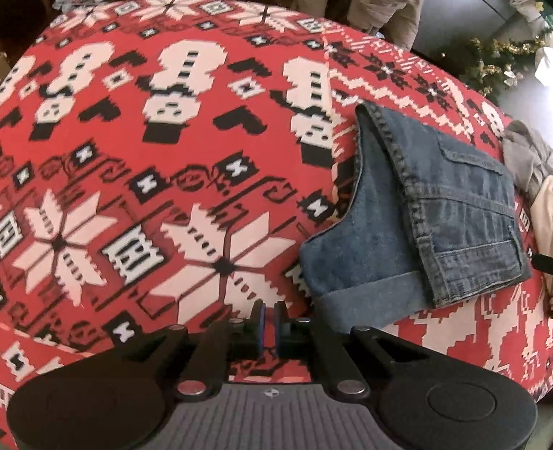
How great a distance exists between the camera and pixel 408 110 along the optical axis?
27.9cm

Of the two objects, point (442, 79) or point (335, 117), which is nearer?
point (335, 117)

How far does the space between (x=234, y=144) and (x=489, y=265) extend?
0.858 ft

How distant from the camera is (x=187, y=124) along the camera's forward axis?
0.206 meters

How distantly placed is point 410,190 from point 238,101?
166 millimetres

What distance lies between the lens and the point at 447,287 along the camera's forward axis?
0.177 meters

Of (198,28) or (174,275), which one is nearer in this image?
(174,275)

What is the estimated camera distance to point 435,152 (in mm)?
222

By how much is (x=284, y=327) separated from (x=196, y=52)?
27.3 centimetres

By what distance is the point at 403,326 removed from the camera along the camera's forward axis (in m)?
0.196

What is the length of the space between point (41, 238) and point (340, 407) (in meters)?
0.222

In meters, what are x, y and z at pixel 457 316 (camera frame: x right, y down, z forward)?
(0.179, 0.085, 0.212)

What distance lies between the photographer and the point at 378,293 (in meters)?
0.170

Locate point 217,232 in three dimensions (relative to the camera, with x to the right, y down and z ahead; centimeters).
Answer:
(-4.1, 0.5, 18.5)

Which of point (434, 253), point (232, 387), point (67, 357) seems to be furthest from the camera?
point (434, 253)

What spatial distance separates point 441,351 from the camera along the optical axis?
197 mm

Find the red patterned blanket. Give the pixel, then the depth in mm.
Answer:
(127, 210), 174 mm

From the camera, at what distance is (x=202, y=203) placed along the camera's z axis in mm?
189
